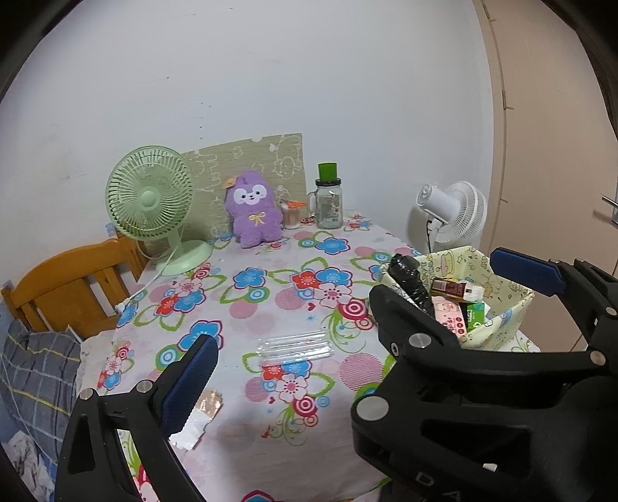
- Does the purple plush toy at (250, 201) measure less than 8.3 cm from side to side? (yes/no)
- No
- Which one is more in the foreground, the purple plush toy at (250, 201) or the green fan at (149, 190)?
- The green fan
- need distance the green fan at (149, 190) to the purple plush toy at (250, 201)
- About 274 mm
